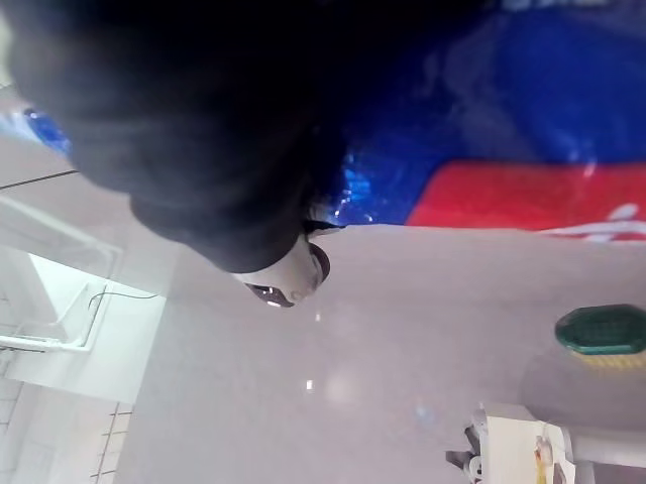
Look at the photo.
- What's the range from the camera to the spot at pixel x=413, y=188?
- About 103 millimetres.
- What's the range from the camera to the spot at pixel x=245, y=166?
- About 68 millimetres.
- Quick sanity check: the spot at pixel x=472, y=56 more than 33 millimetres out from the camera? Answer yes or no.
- Yes.
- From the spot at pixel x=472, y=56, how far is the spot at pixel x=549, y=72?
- About 19 millimetres.
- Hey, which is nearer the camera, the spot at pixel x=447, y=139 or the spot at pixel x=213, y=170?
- The spot at pixel x=213, y=170.
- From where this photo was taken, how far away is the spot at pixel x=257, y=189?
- About 74 millimetres.
